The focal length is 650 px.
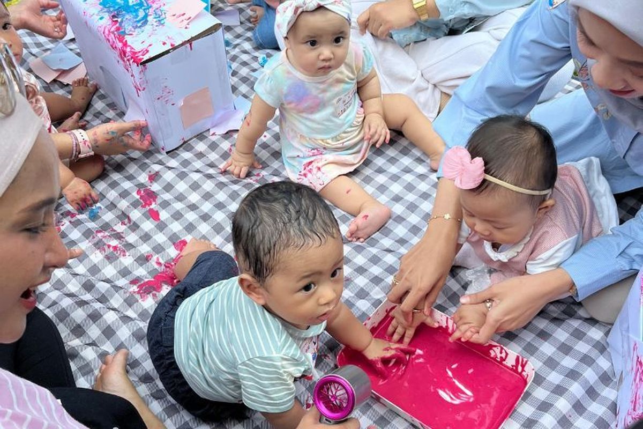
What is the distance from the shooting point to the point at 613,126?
128cm

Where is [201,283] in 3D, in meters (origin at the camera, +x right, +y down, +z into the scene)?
(-0.23, 0.13, 1.22)

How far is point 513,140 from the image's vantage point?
1.11m

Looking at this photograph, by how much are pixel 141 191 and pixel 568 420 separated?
42.2 inches

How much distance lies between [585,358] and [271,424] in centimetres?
61

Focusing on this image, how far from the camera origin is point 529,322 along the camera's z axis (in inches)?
50.8

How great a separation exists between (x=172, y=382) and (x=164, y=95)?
749 millimetres

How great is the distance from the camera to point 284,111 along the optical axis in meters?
1.58

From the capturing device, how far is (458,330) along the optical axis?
1.18 meters

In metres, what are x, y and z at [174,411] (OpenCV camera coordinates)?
(-0.27, 0.36, 1.19)

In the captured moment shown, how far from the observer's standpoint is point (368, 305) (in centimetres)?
134

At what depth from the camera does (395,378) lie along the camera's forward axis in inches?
48.0

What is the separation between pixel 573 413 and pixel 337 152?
31.2 inches

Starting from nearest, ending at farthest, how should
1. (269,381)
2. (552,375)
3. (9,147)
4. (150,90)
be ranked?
(9,147) → (269,381) → (552,375) → (150,90)

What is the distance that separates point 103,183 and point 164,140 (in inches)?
7.4

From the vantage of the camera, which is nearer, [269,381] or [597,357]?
[269,381]

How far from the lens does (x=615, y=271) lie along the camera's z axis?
120 cm

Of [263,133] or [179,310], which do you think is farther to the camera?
[263,133]

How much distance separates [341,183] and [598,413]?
2.40 ft

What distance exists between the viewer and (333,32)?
1429mm

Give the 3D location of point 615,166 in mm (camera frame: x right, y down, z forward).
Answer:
(622, -101, 1370)

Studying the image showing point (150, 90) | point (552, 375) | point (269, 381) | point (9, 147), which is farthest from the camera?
point (150, 90)

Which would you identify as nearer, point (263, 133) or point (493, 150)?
point (493, 150)
